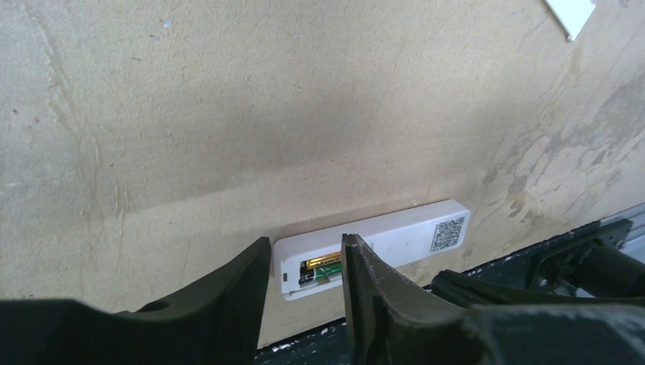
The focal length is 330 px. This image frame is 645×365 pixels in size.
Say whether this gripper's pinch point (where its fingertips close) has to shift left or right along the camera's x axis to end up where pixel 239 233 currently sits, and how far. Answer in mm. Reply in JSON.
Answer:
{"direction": "left", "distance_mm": 43}

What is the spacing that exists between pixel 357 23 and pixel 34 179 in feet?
0.53

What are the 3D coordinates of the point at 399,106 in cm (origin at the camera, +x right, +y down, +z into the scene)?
(4.4, -4.9, 20.0)

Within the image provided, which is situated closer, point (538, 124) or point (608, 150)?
point (538, 124)

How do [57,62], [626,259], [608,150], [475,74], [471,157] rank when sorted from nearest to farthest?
[57,62] < [475,74] < [471,157] < [608,150] < [626,259]

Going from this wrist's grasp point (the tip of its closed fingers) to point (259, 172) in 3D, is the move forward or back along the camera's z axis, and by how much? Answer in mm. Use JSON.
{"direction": "forward", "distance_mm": 30}

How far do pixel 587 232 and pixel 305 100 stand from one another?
42.7 centimetres

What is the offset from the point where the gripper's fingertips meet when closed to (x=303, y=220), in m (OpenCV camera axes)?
(-0.007, -0.002, 0.057)

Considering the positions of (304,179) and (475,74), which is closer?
(304,179)

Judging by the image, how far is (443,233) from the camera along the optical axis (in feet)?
0.79

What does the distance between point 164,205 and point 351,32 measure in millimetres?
129

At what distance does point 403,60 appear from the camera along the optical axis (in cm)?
18.7

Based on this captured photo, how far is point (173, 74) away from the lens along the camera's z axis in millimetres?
140

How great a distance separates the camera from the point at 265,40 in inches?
5.94

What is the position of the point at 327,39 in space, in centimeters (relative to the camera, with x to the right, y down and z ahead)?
(0.0, -7.3, 16.3)

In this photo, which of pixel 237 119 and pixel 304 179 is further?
pixel 304 179

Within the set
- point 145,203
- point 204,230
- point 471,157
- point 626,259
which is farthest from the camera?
point 626,259

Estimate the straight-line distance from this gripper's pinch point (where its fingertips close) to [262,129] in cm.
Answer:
6.2

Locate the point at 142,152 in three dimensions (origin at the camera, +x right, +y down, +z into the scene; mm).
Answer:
(-84, -15, 148)

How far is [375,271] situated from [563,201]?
34.9cm

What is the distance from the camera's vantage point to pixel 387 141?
0.21 meters

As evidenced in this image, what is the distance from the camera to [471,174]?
0.26 m

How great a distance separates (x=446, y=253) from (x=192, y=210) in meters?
0.22

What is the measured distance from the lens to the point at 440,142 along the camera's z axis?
22.9cm

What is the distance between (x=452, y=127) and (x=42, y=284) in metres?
0.25

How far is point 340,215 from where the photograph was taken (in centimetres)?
21.7

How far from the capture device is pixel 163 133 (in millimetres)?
148
